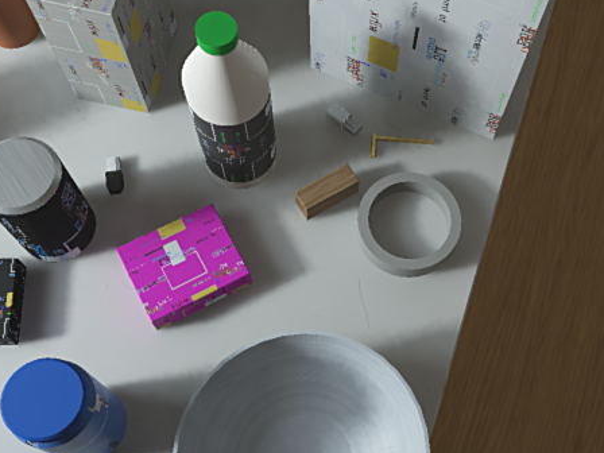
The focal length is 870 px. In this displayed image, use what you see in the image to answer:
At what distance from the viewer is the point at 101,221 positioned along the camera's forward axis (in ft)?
2.690

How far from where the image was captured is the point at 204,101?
0.685m

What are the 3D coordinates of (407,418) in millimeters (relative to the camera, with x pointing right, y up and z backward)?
(86, -155, -703)

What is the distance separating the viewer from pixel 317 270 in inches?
31.43

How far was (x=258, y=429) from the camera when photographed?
74.4 centimetres

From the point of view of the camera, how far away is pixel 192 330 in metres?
0.781

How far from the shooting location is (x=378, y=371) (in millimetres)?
714

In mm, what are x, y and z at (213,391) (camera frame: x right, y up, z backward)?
(-69, -132, -713)

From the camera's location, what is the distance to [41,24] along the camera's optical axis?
74.7 centimetres

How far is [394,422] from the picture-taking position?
0.718 metres

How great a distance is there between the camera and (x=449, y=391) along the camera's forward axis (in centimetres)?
169.9

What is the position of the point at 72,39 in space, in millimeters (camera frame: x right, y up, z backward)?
(-191, 157, -758)
